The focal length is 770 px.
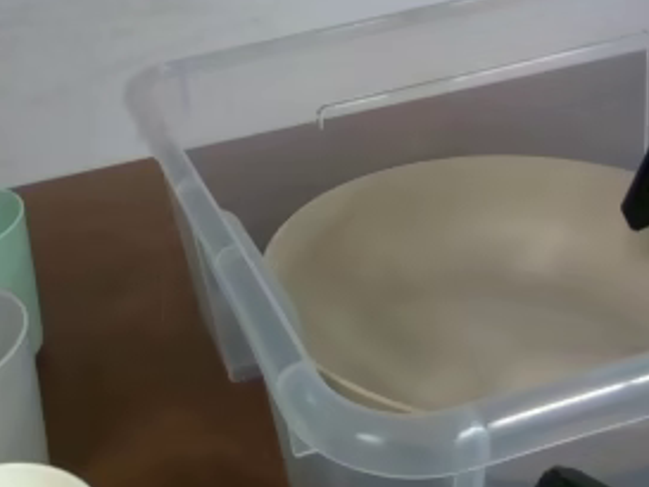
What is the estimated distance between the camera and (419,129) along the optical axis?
0.438m

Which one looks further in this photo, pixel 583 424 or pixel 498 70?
pixel 498 70

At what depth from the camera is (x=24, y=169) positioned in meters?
0.590

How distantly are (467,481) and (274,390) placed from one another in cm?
4.5

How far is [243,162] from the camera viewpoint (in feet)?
1.340

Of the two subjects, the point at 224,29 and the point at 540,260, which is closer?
the point at 540,260

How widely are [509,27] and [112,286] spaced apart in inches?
10.44

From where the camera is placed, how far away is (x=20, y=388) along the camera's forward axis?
0.932 feet

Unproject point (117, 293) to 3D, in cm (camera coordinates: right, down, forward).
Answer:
(-12.5, 3.0, 45.3)

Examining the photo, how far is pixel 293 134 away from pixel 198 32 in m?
0.224

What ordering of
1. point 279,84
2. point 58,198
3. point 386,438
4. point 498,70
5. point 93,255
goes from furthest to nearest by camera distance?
1. point 58,198
2. point 93,255
3. point 498,70
4. point 279,84
5. point 386,438

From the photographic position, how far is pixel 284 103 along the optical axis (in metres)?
0.401

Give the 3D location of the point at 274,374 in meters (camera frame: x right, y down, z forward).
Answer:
(-0.012, 0.030, 0.180)

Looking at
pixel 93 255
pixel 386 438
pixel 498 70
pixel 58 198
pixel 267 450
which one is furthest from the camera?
pixel 58 198

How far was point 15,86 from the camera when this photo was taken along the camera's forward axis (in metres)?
0.559

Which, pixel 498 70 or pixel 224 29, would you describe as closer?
pixel 498 70

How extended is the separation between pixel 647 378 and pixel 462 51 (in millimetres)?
281

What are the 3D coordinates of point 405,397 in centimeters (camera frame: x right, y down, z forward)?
(3.3, 6.7, 35.0)

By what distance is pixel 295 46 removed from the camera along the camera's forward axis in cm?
38.9

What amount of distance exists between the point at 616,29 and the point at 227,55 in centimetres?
21.7

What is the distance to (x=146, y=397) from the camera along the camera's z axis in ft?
1.220

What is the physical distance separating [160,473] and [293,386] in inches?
7.14

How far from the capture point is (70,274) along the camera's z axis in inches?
18.67
